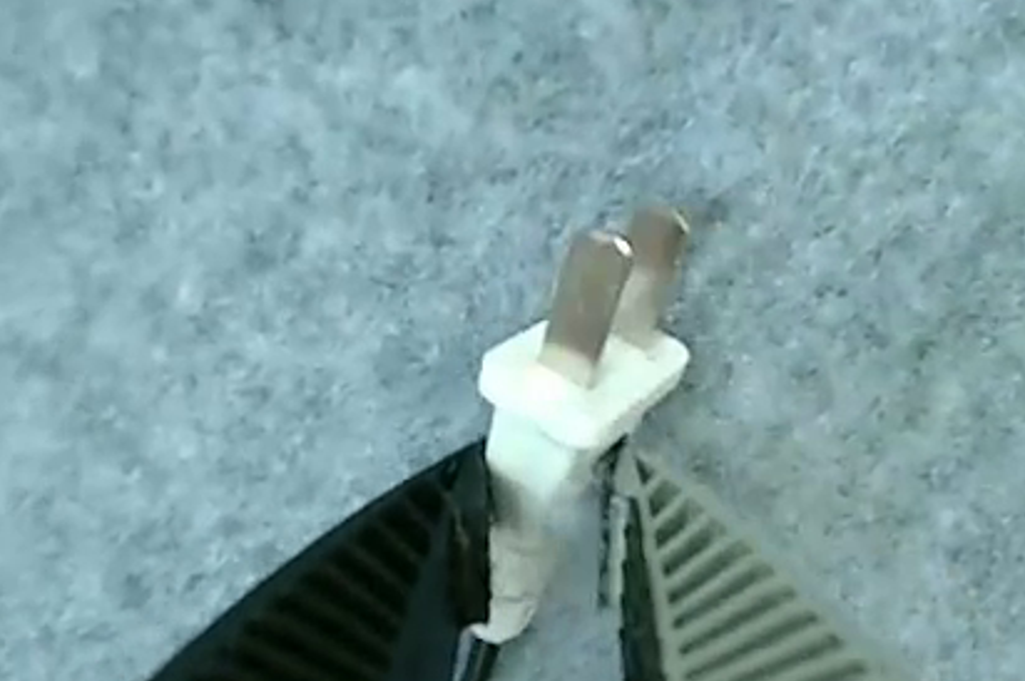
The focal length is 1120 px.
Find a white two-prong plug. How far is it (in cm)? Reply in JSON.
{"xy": [570, 383], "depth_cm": 11.4}
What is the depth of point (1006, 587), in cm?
16.1
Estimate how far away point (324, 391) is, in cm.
11.8
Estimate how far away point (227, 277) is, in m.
0.109
